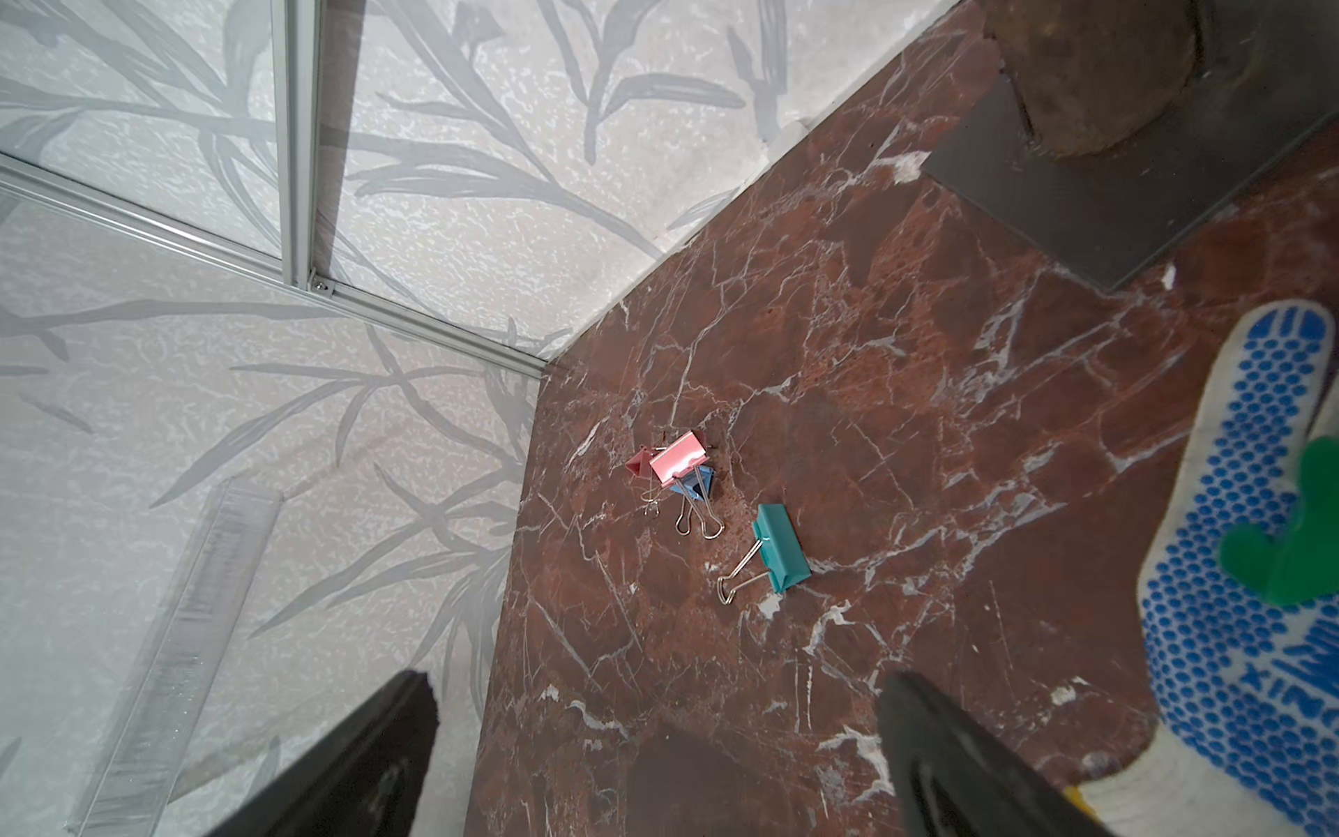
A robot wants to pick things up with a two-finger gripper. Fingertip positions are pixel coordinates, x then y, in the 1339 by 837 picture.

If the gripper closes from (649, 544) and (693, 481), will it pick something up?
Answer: No

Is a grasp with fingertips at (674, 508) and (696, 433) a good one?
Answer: Yes

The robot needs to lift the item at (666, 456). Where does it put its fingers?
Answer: [[678, 508], [723, 429]]

